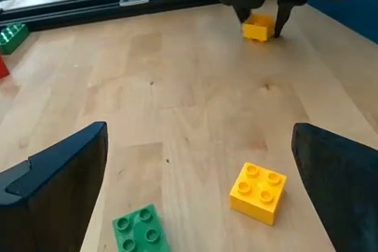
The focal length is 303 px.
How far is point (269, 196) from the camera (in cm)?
20.7
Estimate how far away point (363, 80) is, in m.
0.309
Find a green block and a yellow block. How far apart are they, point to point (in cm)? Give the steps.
Green block: pixel (140, 230), depth ≈ 20.3 cm
Yellow block: pixel (256, 191), depth ≈ 21.3 cm
Offset across the image ≈ 8.4 cm
Depth offset = 21.3 - 20.3 = 1.0 cm
Distance = √(offset across the image² + depth offset²) = √(8.4² + 1.0²) = 8.5 cm
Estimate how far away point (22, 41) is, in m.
0.498
